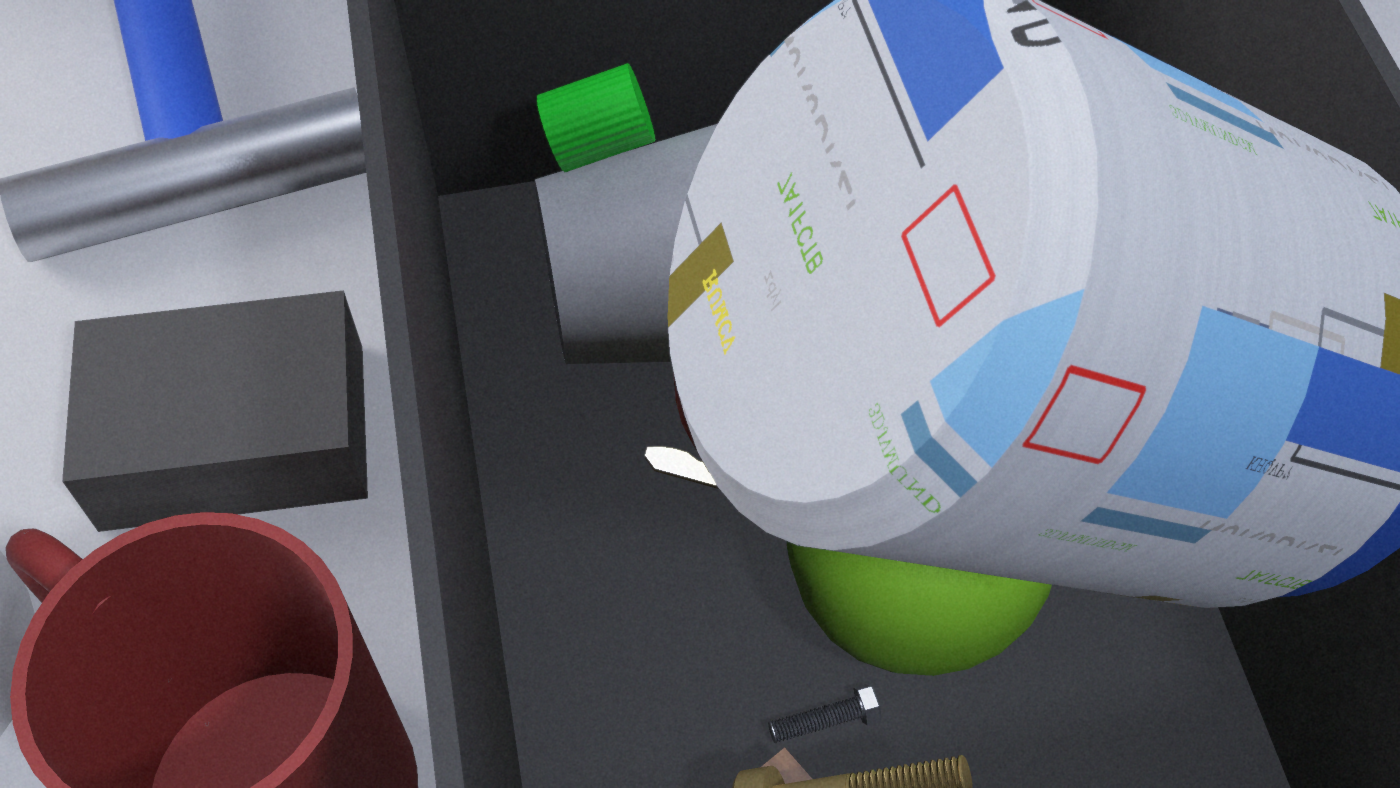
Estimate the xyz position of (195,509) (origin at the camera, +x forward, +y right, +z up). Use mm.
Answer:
(446, -141, -32)

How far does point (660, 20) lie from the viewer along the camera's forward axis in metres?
0.46

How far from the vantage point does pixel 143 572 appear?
358mm

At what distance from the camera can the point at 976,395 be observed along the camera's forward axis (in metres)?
0.20

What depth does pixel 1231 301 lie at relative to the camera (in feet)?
0.71

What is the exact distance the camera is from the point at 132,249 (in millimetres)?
501

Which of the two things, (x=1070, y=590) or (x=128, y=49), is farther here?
(x=128, y=49)

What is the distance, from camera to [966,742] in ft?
1.36

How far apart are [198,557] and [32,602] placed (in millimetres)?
105

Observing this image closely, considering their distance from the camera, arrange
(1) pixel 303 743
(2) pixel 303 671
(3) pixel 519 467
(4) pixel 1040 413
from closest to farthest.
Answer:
(4) pixel 1040 413
(1) pixel 303 743
(2) pixel 303 671
(3) pixel 519 467

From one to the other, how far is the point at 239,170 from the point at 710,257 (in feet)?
0.93

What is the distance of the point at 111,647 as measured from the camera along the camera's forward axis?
1.204 feet

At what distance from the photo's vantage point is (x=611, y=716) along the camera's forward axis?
16.43 inches

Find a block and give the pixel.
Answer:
(216, 410)

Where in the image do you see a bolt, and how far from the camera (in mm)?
[829,715], 410 mm

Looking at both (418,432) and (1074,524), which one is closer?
(1074,524)

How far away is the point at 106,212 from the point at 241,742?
17.3 centimetres

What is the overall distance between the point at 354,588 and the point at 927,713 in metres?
0.16

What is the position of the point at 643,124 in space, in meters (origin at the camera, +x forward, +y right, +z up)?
(0.425, -0.015, 0.072)
